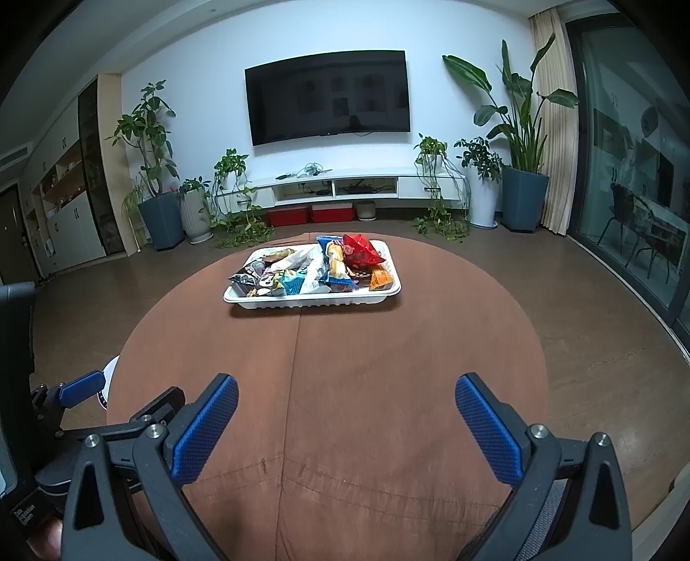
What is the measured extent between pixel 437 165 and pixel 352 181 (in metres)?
0.74

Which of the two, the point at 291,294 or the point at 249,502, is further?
the point at 291,294

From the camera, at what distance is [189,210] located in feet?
6.36

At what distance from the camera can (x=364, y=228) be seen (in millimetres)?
2054

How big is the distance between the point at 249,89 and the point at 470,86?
192.2 cm

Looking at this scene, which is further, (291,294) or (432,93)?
(432,93)

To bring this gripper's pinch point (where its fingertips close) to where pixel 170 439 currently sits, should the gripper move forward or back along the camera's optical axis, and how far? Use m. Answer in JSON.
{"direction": "back", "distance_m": 0.069}

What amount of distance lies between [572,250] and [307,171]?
2515 millimetres

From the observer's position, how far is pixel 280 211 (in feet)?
6.96

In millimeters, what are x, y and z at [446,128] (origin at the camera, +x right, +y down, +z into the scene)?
(868, -1480, 1845)

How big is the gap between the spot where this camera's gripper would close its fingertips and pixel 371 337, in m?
0.23

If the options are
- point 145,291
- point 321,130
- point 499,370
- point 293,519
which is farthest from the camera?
point 321,130

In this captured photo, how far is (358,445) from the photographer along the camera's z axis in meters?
0.23

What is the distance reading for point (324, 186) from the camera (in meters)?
2.04

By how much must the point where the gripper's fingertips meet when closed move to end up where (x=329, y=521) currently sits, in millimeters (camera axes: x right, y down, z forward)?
(-16, 151, 35)

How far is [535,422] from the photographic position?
0.692ft

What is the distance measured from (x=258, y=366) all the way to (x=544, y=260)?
6.918 ft

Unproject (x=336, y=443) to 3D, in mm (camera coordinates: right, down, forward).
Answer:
(-10, 142, 232)

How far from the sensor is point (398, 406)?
264mm

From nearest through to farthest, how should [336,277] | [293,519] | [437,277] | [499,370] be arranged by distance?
[293,519]
[499,370]
[336,277]
[437,277]

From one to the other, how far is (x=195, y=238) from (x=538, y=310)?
2657 millimetres

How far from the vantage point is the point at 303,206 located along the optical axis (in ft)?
6.97

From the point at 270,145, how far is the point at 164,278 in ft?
4.61

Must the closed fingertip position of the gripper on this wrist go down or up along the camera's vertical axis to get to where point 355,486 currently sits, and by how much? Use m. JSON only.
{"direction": "down", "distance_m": 0.130}

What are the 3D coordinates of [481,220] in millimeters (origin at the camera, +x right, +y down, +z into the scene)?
(1210, -700, 2086)

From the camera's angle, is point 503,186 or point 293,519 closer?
point 293,519

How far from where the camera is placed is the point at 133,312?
135.4 cm
